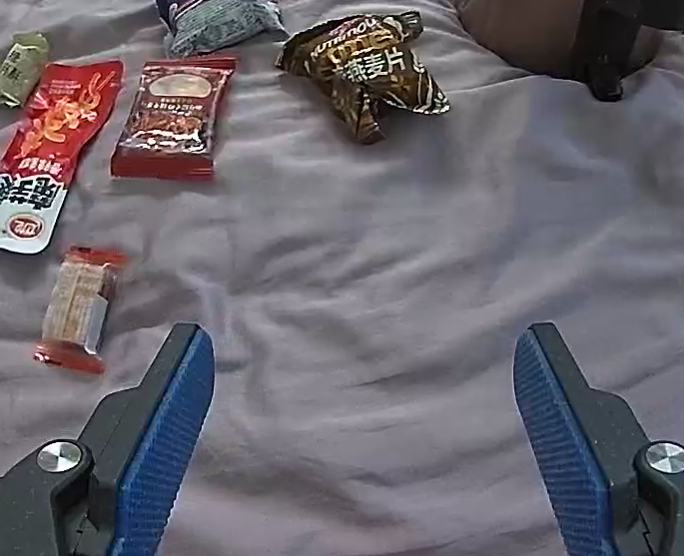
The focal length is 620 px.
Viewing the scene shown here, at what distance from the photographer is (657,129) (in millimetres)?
298

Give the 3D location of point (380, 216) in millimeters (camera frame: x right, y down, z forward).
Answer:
(18, -29, 288)

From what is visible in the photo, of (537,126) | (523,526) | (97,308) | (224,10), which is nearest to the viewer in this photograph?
(523,526)

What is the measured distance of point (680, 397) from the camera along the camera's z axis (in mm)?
228

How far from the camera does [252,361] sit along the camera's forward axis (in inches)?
10.21

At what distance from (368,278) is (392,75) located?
0.105 metres

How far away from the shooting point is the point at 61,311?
0.267 m

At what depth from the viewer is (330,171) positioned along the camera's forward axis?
0.300m

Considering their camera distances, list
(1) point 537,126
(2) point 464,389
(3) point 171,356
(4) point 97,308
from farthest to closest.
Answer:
(1) point 537,126 > (4) point 97,308 > (2) point 464,389 > (3) point 171,356

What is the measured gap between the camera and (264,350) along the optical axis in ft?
0.856

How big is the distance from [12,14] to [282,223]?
0.313m

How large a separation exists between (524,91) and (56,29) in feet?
1.017

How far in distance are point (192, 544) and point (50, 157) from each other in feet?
0.732

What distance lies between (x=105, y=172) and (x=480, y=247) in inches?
7.79

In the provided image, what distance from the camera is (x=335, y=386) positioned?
0.250 metres

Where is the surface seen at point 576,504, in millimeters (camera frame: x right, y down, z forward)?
(34, 34, 82)

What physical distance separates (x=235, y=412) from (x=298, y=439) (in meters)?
0.029

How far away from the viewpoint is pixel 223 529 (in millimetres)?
222

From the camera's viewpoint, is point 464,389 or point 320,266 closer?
point 464,389

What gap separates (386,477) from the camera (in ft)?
0.746

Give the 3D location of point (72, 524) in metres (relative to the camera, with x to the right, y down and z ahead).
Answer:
(-0.035, 0.034, 0.072)

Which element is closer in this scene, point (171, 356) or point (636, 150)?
point (171, 356)

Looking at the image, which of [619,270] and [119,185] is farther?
[119,185]
